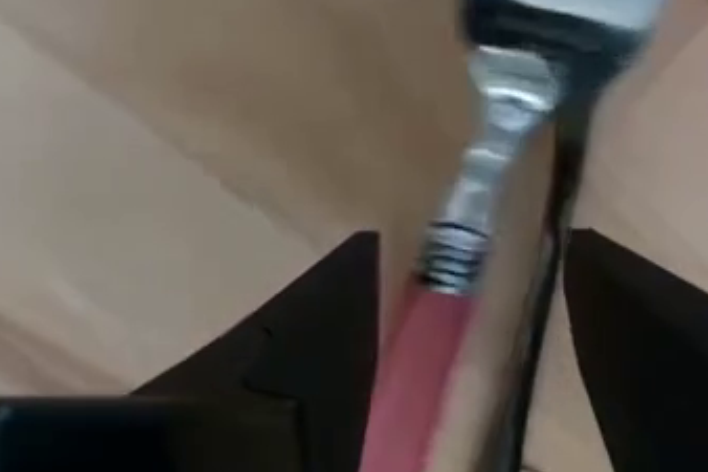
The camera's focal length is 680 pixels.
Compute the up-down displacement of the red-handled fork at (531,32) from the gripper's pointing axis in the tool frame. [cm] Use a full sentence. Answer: For the arm to point straight at the red-handled fork at (531,32), its up/down shift in the gripper's own frame is 3.8 cm up.
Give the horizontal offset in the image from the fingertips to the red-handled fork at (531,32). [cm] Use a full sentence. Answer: With respect to the gripper tips, the lateral displacement of the red-handled fork at (531,32) is 0.4 cm to the right.
